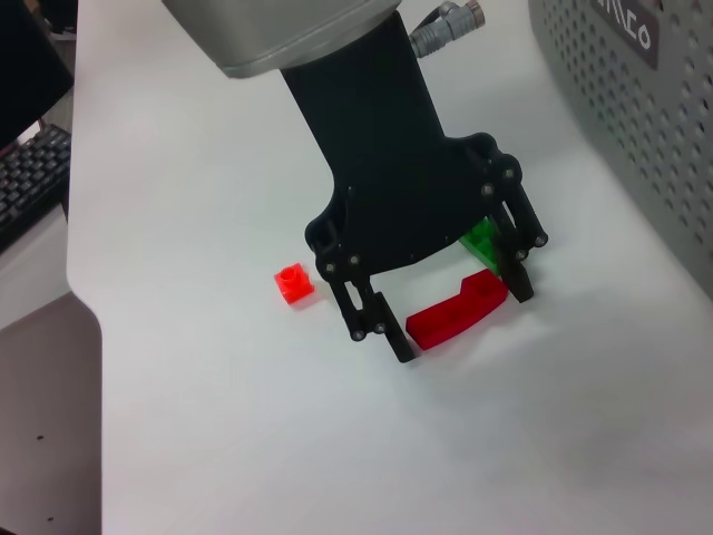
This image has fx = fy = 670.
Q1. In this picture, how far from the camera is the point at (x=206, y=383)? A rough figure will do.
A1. 0.34 m

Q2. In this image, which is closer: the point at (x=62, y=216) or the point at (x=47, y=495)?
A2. the point at (x=62, y=216)

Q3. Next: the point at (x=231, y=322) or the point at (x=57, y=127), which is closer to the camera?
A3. the point at (x=231, y=322)

